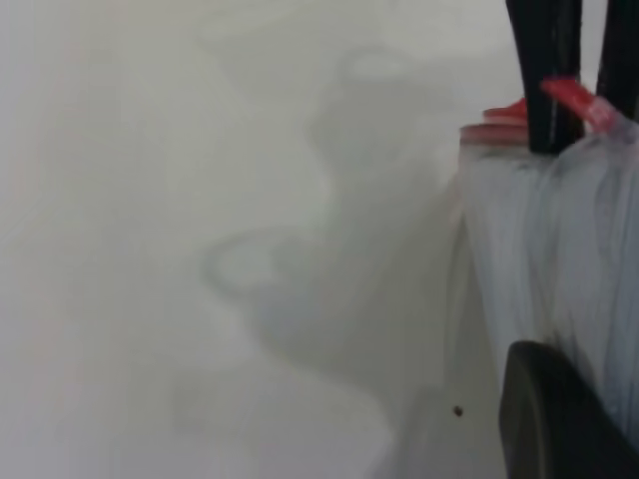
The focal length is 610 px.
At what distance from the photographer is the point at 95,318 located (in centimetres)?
31.7

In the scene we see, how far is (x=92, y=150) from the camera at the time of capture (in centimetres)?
38.3

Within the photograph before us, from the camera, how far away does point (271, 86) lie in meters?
0.418

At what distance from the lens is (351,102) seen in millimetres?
409

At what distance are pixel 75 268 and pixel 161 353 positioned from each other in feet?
0.241

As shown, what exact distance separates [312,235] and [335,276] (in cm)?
3.1

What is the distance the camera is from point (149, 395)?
29.3cm

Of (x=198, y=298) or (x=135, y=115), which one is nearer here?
(x=198, y=298)

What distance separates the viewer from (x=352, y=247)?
1.124ft

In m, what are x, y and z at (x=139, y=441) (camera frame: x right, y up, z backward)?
(-0.085, -0.089, -0.280)

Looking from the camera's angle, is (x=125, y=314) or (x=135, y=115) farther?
(x=135, y=115)

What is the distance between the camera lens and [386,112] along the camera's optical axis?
40.5 cm

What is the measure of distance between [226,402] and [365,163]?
16.9 centimetres

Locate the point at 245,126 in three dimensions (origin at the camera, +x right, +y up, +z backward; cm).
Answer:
(-5.2, 7.8, -39.6)

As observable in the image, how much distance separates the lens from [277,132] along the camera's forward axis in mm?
393

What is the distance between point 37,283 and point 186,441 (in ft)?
0.404

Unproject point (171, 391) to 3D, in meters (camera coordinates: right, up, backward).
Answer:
(-0.074, -0.070, -0.294)

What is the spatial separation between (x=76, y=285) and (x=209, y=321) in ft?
0.249

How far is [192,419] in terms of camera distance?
286 millimetres

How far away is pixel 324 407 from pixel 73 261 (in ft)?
0.526
